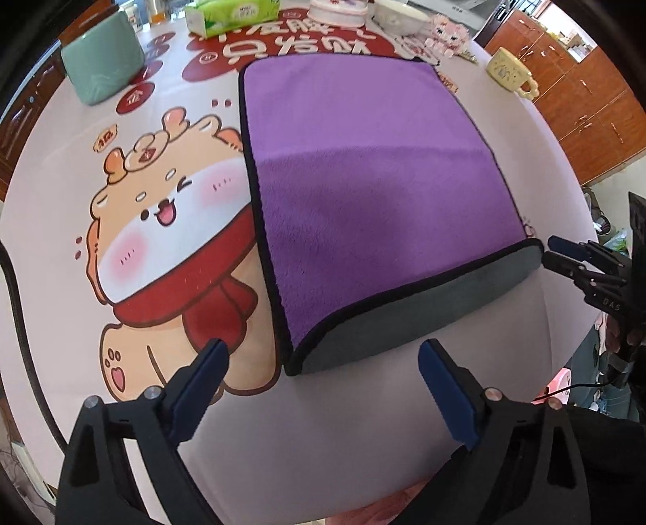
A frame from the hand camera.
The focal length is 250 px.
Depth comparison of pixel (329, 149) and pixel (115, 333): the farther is pixel (329, 149).
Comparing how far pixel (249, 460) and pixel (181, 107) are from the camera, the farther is pixel (181, 107).
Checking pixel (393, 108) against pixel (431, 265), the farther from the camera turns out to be pixel (393, 108).
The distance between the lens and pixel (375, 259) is 7 inches.
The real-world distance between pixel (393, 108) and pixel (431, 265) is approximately 7 inches.
